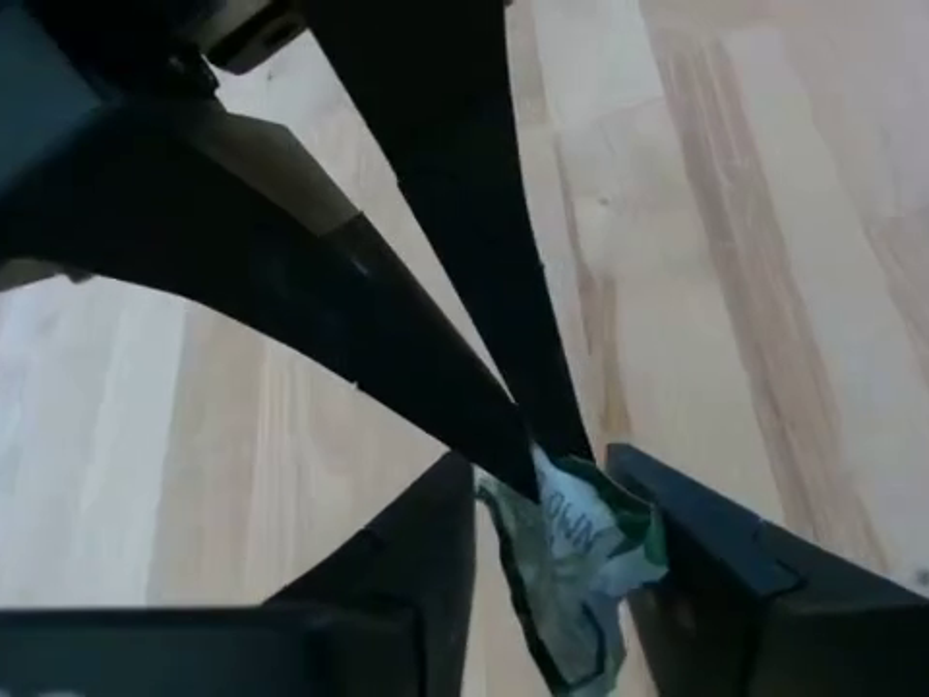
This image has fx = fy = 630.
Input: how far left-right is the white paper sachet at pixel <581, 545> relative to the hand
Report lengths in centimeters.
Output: About 0.4 cm to the right, I think.
